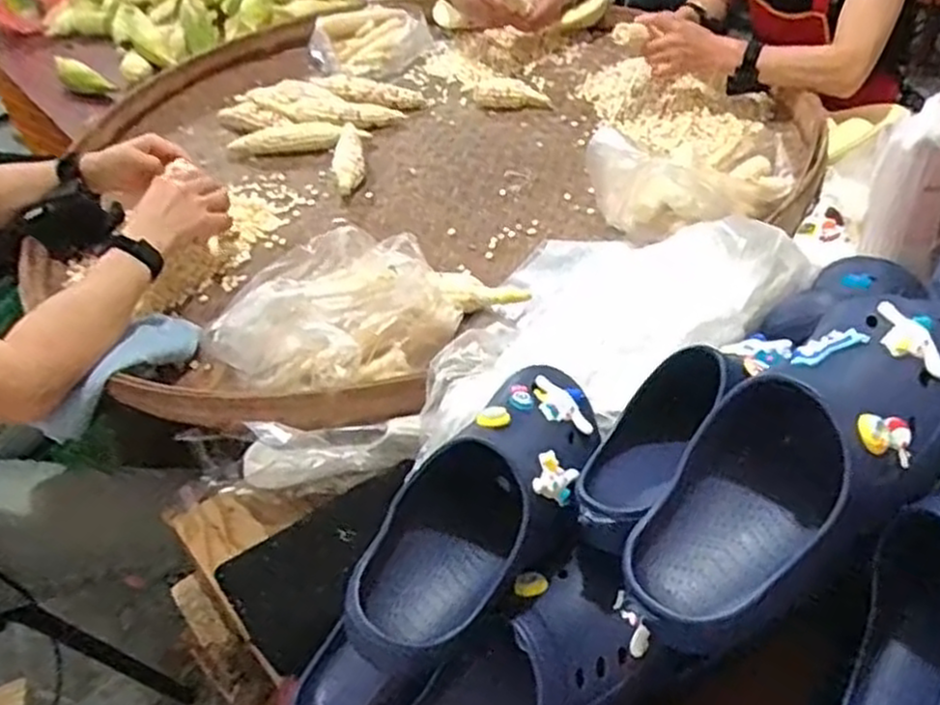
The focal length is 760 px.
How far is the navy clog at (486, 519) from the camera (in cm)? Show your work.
Edge pixels: (351, 643), (593, 407)
Actual size ≈ 23.9 cm
Apparent size = √((593 - 351)² + (643 - 407)²) = 338 px
Depth = focal length × actual size / apparent size = 760 × 23.9 / 338 = 53.7 cm
